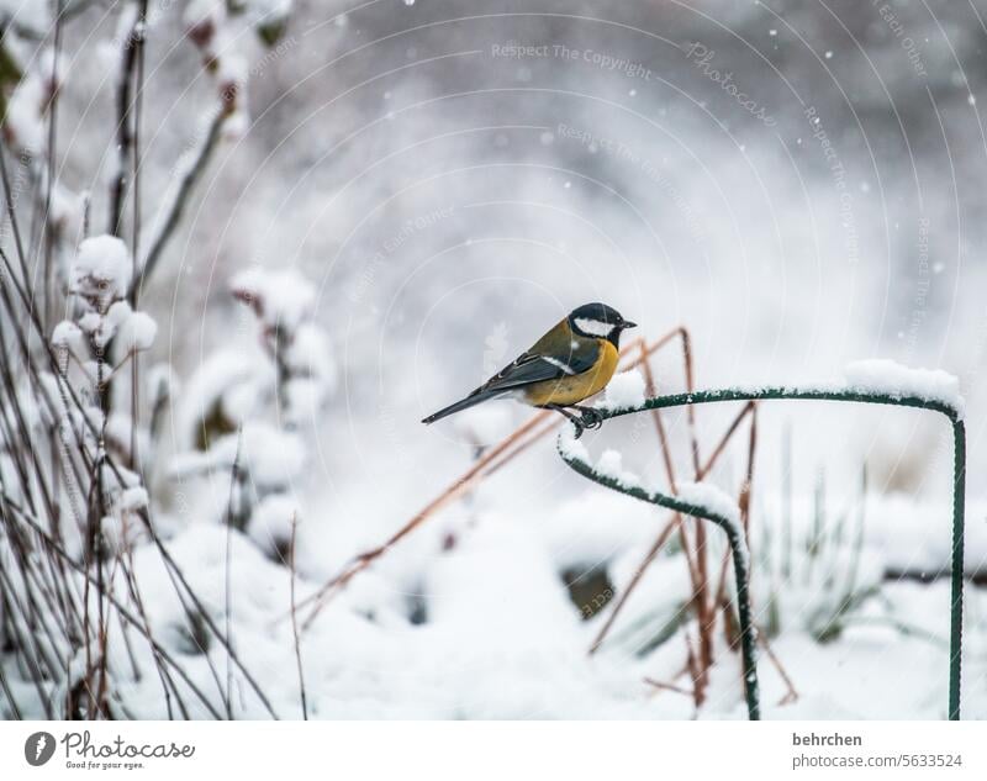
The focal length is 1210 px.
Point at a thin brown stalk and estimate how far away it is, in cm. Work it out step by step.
Location: (458, 487)
Endpoints: (302, 624), (680, 328)
Span in the image = √((680 − 302)² + (624 − 328)²) = 480 px
Physical span ≈ 31.8 cm
Depth = focal length × physical span ÷ span in the image = 1210 × 31.8 ÷ 480 = 80.2 cm
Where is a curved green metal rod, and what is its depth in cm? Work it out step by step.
Location: (830, 397)
Endpoints: (597, 409), (960, 545)
Span in the image = √((960 − 597)² + (545 − 409)²) = 388 px
Physical span ≈ 20.1 cm
Depth = focal length × physical span ÷ span in the image = 1210 × 20.1 ÷ 388 = 62.7 cm
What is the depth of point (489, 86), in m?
0.813
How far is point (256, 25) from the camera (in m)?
0.809
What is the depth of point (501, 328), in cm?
79.6
